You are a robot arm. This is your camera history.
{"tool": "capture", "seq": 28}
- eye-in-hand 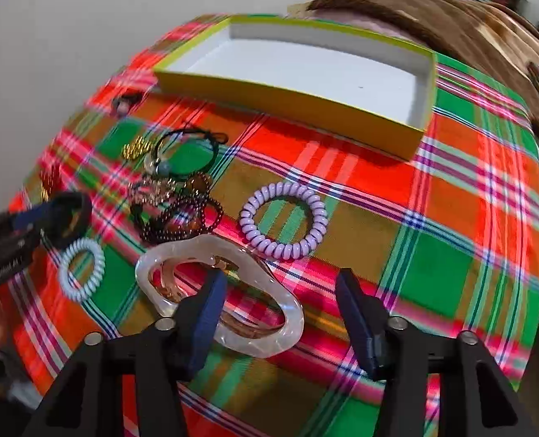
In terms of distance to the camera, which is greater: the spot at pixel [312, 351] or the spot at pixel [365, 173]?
My answer is the spot at pixel [365, 173].
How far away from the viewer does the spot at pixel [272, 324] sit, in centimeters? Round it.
That's 13 cm.
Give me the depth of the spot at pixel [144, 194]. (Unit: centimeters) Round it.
Somewhere near 19 cm.
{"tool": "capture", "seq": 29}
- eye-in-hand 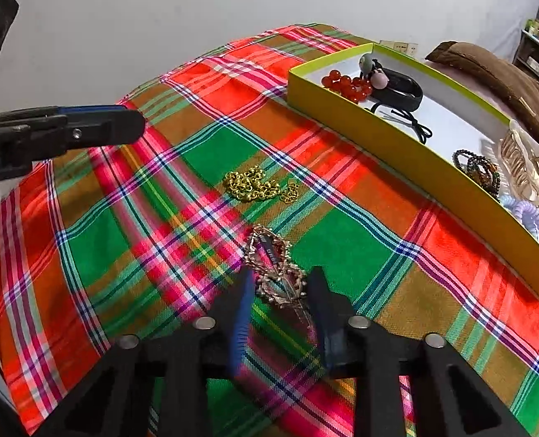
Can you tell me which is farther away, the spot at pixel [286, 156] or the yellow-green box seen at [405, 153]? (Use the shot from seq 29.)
I'd go with the spot at pixel [286, 156].
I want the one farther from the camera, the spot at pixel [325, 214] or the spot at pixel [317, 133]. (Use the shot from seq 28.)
It's the spot at pixel [317, 133].
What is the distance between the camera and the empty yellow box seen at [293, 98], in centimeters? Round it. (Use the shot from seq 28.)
Roughly 18 cm.
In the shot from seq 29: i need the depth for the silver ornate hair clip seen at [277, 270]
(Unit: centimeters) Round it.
I'd say 13 cm.
